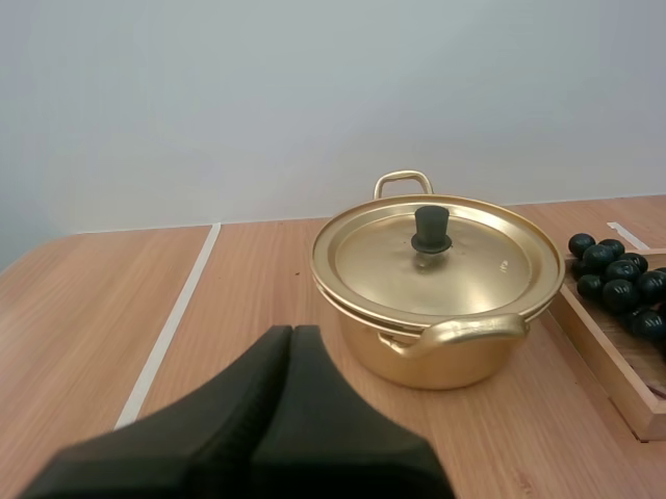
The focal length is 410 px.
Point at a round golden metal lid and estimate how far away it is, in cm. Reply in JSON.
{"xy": [501, 267], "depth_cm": 26.2}
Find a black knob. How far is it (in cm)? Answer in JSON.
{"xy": [431, 239], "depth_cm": 27.3}
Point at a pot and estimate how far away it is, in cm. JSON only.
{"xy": [438, 281], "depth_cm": 25.4}
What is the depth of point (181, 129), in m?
0.44
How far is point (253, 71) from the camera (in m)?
0.41
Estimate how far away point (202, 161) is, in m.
0.46
